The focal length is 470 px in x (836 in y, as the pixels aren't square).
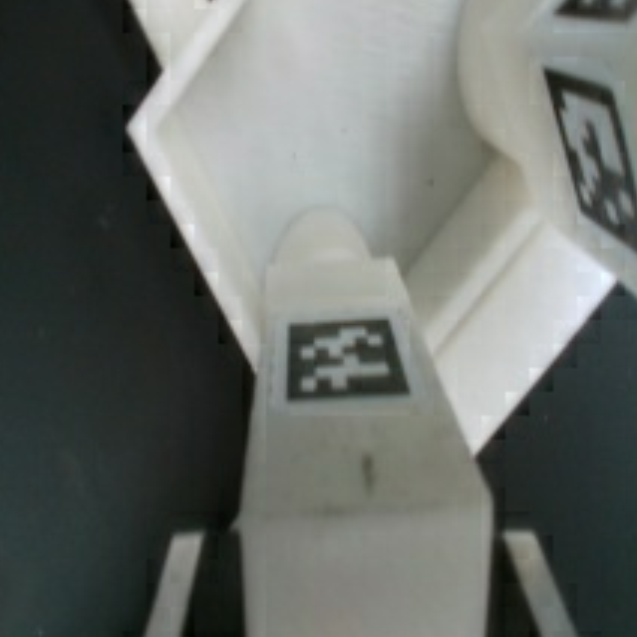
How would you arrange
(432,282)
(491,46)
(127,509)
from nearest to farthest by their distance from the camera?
(491,46), (432,282), (127,509)

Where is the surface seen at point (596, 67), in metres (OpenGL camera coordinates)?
(0.044, 0.023, -0.075)

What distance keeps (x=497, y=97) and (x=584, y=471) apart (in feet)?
0.314

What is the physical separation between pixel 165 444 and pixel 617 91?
0.129 metres

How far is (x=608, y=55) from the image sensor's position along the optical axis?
0.073m

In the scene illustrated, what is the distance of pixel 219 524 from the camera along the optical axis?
6.22 inches

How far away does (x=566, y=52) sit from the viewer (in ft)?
0.270

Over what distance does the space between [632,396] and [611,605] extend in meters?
0.051

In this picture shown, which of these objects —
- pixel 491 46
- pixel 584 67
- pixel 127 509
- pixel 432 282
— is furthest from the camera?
pixel 127 509

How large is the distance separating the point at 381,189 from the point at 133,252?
0.074 m

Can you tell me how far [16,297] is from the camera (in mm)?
137

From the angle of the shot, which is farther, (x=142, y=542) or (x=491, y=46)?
(x=142, y=542)

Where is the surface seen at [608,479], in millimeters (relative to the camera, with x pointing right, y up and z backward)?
(105, -33, -171)

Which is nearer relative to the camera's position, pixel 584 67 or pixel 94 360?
pixel 584 67

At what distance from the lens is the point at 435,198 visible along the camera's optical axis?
0.143m

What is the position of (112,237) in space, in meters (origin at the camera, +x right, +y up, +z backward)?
(-0.059, 0.013, -0.136)

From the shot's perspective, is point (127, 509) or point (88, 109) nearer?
point (88, 109)

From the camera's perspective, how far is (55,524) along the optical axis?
0.152 metres

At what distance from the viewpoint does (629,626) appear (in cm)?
18.6

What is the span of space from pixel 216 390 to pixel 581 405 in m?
0.124

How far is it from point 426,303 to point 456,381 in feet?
0.047

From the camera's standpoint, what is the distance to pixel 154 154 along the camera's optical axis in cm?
10.7

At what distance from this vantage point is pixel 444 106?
0.138 m
